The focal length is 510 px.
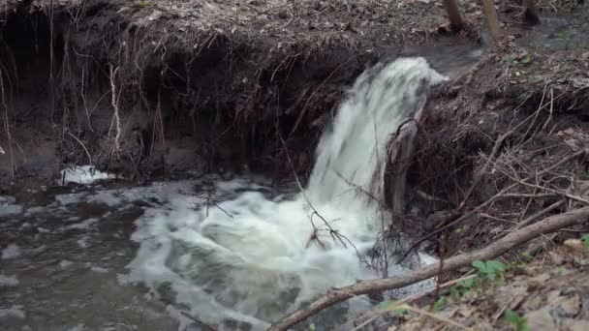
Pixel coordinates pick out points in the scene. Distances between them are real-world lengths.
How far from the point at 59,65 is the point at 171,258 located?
366 centimetres

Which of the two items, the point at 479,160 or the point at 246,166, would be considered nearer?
the point at 479,160

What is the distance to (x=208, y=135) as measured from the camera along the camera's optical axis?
7.04 m

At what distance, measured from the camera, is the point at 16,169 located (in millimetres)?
6574

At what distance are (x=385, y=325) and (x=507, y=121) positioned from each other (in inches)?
98.1

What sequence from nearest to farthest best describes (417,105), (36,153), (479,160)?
(479,160) < (417,105) < (36,153)

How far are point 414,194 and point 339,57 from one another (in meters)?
2.13

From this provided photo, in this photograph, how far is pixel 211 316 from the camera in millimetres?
4270

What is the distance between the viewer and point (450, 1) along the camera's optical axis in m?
6.86

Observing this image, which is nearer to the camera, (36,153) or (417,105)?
(417,105)

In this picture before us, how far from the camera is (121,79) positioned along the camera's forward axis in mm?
6668

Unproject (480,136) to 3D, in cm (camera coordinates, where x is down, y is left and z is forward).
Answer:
(-28, -180, 497)

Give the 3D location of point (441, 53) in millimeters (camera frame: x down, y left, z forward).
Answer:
(-1461, -1916, 6676)

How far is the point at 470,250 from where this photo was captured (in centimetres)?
397

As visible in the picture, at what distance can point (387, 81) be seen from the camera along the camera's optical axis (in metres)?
6.15

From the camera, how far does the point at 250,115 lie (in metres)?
6.72

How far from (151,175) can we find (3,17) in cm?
269

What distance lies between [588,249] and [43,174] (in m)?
6.21

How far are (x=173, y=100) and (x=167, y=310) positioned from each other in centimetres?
338

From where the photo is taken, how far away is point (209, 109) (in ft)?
22.7

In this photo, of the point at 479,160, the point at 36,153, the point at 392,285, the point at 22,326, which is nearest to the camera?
the point at 392,285

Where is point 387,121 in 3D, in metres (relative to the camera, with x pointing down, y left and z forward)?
(-0.51, -1.08, 5.93)

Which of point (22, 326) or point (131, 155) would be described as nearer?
point (22, 326)
